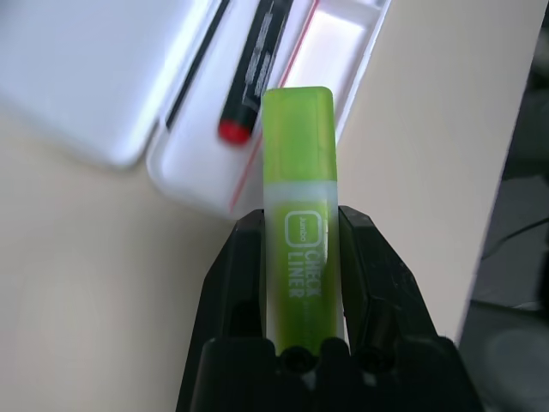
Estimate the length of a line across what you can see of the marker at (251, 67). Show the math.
Actual size: about 1.7 cm
Endpoints: (239, 64), (270, 74)
Apparent size = sqrt((270 - 239)^2 + (74 - 64)^2) = 33 px
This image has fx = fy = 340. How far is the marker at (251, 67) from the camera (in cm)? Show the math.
Distance from the camera = focal length * actual size / apparent size = 340 * 1.7 / 33 = 17.5 cm
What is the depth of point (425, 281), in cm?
17.8
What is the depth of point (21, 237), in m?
0.169
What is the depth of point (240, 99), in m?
0.171
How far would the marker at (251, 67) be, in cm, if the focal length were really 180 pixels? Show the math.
Distance from the camera = focal length * actual size / apparent size = 180 * 1.7 / 33 = 9.3 cm
